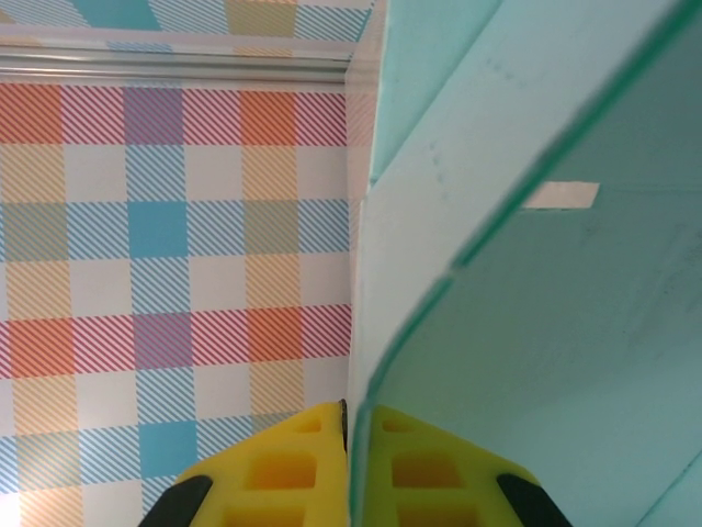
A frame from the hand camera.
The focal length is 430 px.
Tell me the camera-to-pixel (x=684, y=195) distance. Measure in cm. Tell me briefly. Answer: I'd say 10.3 cm.
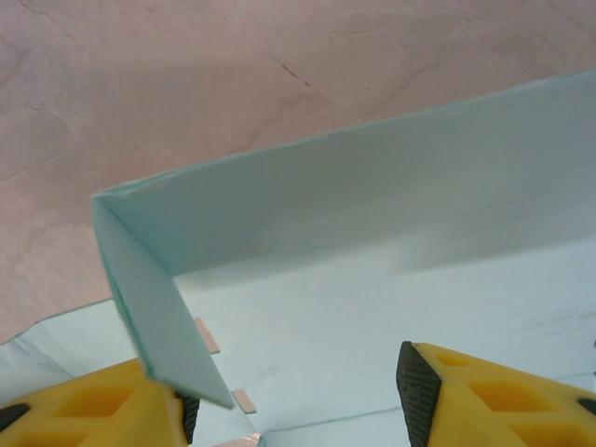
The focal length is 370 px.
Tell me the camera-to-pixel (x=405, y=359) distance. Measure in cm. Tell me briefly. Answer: I'd say 8.7 cm.
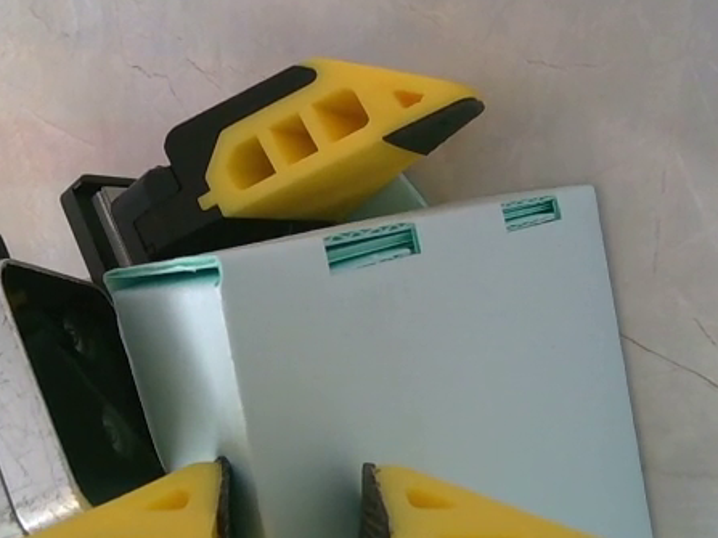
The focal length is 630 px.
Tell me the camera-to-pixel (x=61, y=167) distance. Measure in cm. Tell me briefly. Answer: I'd say 32.9 cm.
